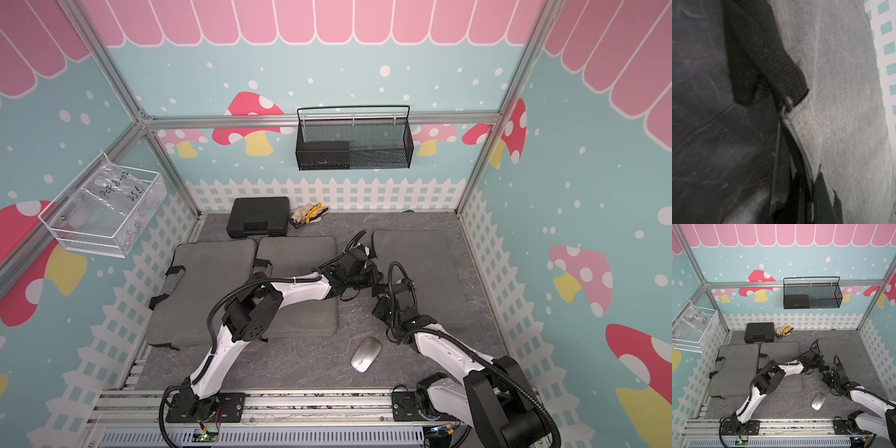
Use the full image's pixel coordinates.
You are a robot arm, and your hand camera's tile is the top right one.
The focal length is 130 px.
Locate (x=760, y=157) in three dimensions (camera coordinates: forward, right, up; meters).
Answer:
(0.116, -0.019, -0.038)

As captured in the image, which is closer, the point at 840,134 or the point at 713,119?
the point at 713,119

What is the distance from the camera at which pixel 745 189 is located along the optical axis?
0.107 m

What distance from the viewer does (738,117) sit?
4.26 inches

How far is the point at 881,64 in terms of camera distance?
1.168 ft

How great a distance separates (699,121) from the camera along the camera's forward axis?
0.311 ft

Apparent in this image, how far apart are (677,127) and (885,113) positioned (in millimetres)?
484

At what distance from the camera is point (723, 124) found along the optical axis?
4.03 inches

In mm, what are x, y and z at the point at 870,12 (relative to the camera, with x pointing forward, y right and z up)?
(365, 288, 313)

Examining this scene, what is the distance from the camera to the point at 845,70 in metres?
0.164

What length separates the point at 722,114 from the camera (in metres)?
0.102

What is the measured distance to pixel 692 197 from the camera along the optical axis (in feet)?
0.295

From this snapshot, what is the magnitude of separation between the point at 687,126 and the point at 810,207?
0.299ft

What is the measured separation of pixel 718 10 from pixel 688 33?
29 mm

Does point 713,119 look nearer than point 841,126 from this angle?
Yes

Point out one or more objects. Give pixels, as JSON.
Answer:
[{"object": "black handle", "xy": [762, 48]}]

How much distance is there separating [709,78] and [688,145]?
4.3cm

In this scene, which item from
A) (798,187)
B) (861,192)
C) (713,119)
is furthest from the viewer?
(861,192)
